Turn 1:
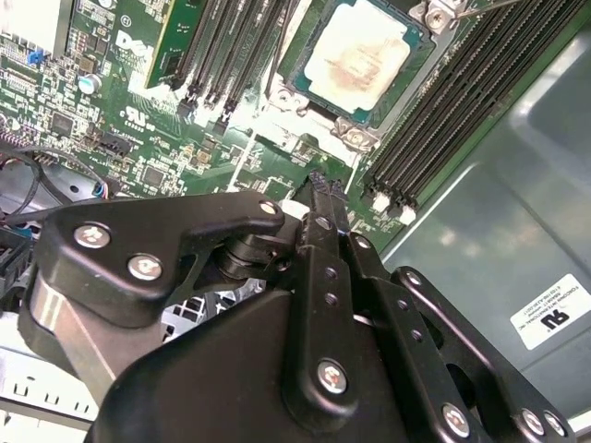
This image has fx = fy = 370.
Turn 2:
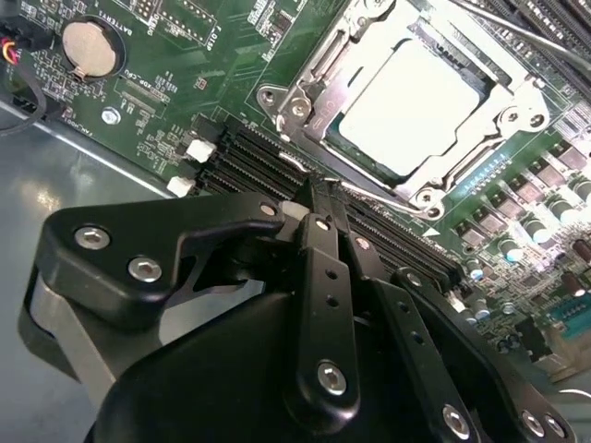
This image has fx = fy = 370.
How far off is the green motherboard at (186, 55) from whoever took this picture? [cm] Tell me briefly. Close to 14.2 centimeters.
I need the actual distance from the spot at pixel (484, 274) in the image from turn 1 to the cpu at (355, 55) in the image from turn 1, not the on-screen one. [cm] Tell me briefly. Somewhere around 12.5 centimeters.
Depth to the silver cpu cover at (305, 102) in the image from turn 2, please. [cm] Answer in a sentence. I'd estimate 14.3 centimeters.
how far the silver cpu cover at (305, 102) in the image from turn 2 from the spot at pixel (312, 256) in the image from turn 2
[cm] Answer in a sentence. I'd say 7.3 centimeters.
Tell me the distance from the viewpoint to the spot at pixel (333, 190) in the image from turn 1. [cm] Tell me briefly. Close to 15.8 centimeters.
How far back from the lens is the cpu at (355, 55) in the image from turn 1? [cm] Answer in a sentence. That's 18.2 centimeters.
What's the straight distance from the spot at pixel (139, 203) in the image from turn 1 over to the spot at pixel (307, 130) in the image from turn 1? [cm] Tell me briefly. Best guess: 13.7 centimeters.
